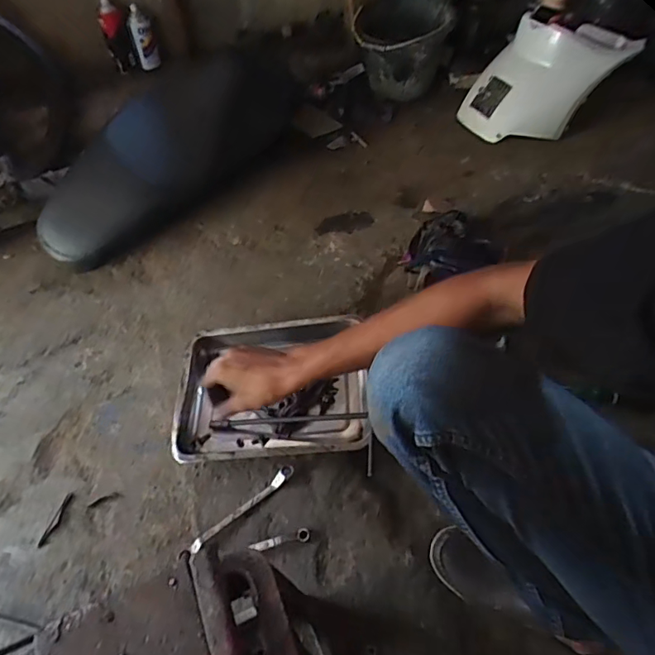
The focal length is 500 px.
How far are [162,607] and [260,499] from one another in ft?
1.125

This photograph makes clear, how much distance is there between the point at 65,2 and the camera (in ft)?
4.272

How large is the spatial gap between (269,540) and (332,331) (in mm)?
380

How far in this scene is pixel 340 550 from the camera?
73.6 centimetres

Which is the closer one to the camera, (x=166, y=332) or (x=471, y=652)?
(x=471, y=652)

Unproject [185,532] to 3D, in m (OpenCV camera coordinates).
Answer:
(-0.230, 0.332, 0.804)

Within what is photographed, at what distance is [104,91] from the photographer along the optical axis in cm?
141.8

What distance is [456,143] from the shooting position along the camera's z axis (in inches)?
50.54

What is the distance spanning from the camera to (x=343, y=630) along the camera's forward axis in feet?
2.169

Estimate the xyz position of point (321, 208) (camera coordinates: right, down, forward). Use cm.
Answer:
(-1.7, -32.9, 137.5)

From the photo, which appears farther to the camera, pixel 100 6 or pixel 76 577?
pixel 100 6

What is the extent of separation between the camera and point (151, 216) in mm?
1308

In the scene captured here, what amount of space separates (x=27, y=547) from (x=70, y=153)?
3.856ft

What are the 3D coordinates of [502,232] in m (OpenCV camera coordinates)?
(0.377, -0.204, 1.070)

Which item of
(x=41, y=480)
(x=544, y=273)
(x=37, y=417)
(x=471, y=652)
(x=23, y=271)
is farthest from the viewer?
(x=23, y=271)

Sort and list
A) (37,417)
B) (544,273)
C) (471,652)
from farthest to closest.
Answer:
1. (37,417)
2. (471,652)
3. (544,273)

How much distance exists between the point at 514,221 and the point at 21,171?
4.807 ft

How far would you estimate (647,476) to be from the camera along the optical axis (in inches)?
17.95

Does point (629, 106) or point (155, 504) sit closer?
point (155, 504)

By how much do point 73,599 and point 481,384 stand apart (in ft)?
2.358

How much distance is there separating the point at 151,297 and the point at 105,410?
291 millimetres

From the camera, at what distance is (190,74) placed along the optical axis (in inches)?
55.62

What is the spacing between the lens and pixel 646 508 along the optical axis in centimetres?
44.5
